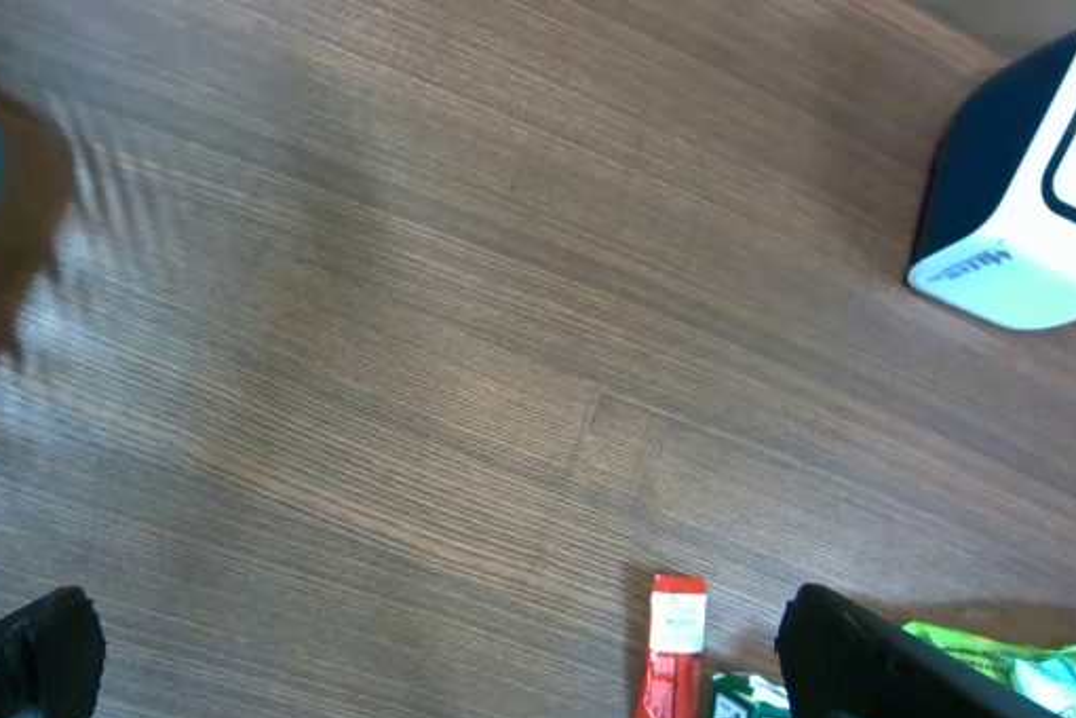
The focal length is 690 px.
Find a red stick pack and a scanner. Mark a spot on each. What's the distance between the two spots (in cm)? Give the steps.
Red stick pack: at (676, 666), depth ≈ 30.8 cm
Scanner: at (1034, 191), depth ≈ 30.1 cm
Gap in the image plane ≈ 26.5 cm
Depth gap = 30.8 - 30.1 = 0.7 cm
Total distance = √(gap in the image plane² + depth gap²) = √(26.5² + 0.7²) = 26.5 cm
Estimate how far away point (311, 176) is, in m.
0.309
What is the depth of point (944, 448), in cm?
35.1
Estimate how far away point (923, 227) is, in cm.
36.0
